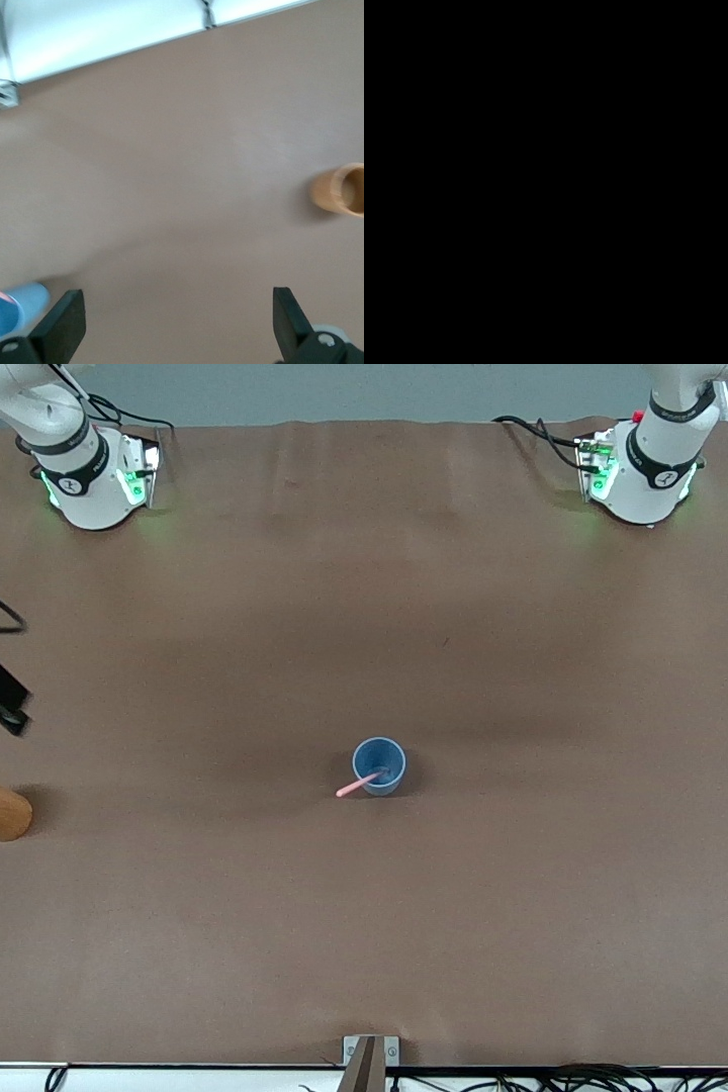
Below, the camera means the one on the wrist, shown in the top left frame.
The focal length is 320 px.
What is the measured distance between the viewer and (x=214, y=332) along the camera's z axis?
2.016 feet

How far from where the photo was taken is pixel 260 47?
2.000 ft

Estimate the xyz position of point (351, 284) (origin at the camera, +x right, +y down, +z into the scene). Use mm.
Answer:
(316, 191, 580)

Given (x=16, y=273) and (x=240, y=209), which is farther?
(x=16, y=273)

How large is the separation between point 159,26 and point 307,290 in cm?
59.0

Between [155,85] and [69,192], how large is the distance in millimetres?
277

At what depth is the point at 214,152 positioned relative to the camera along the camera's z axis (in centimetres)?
62.0

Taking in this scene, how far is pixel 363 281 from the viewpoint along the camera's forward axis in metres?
0.577

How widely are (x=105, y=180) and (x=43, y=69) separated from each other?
0.267 meters

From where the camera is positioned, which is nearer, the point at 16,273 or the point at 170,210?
the point at 170,210

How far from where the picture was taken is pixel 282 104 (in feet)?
1.977

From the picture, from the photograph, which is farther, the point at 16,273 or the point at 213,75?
the point at 16,273

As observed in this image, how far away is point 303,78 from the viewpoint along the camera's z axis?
23.52 inches

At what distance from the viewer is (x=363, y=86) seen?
0.581 meters

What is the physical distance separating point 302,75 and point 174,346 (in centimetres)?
58.1

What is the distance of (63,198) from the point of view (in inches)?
26.07

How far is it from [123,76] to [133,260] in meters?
0.367

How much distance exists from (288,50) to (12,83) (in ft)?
1.849

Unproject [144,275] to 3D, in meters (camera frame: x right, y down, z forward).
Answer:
(-0.073, 0.183, 0.636)

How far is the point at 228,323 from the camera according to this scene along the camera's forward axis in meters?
0.611

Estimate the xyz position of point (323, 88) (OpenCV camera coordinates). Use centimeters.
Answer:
(27.1, -17.8, 59.2)
